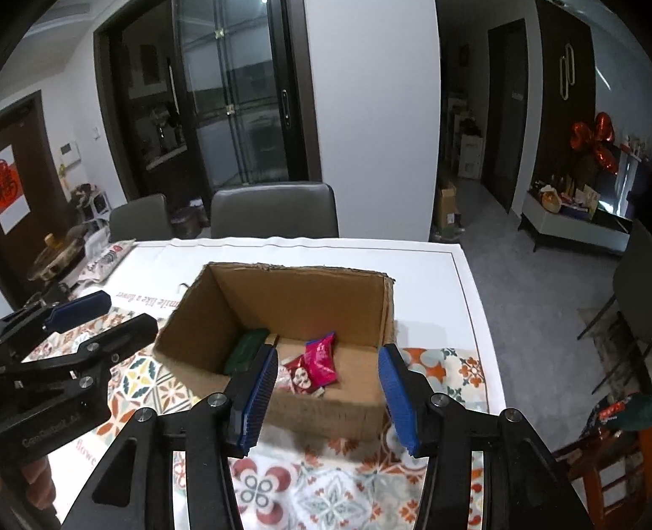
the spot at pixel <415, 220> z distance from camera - 1.371 m.
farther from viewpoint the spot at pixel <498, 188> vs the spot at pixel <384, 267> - The spot at pixel <498, 188>.
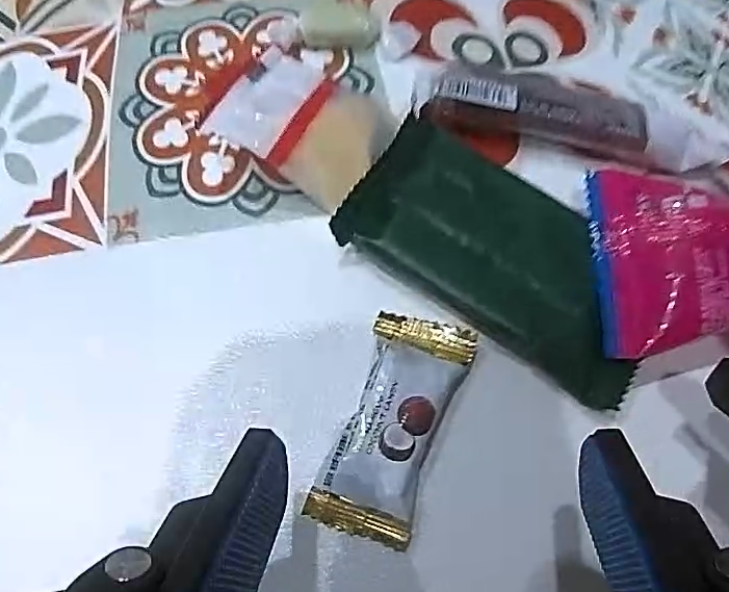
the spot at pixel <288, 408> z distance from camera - 0.161 m.
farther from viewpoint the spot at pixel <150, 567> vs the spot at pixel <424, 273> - The spot at pixel <424, 273>.
